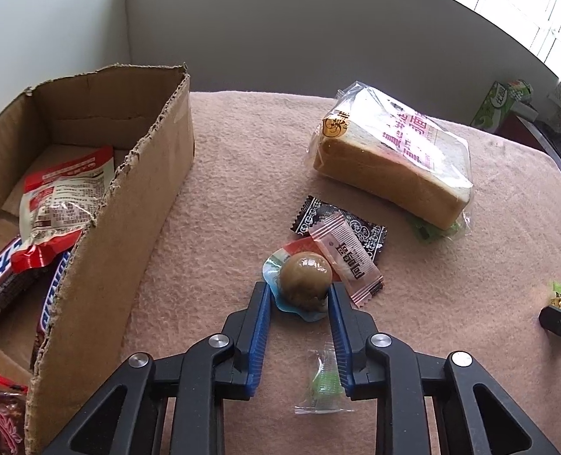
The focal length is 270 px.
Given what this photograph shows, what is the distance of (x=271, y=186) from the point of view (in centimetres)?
16.7

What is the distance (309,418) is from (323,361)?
0.092 ft

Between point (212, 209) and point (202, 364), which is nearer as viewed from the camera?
point (202, 364)

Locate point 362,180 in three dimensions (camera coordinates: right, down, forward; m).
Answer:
(0.051, -0.029, 0.163)

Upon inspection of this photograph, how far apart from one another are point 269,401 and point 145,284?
0.261ft

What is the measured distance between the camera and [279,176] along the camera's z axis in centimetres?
17.3

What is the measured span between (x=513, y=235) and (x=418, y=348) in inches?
6.21

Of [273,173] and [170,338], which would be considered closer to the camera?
[170,338]

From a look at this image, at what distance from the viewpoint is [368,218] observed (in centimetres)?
16.1

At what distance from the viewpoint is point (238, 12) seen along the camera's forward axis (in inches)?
18.09

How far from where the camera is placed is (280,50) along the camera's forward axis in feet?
1.81

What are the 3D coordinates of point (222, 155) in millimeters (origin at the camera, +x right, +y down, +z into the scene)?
(-40, -49, 177)

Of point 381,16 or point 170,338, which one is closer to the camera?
point 170,338

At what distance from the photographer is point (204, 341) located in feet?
0.26

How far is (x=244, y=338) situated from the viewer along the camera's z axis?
8.1cm

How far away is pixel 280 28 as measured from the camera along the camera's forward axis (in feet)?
1.65

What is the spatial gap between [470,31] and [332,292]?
0.86m

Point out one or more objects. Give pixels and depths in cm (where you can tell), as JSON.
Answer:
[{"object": "black patterned sachet", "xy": [311, 215], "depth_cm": 15.3}, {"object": "brown cardboard box", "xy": [130, 210], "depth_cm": 8.9}, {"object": "pink sachet", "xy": [351, 265], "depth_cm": 13.4}, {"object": "counter", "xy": [458, 280], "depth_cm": 14.3}, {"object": "clear domed pack", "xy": [305, 282]}, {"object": "green sweet", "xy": [325, 385], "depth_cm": 10.0}]
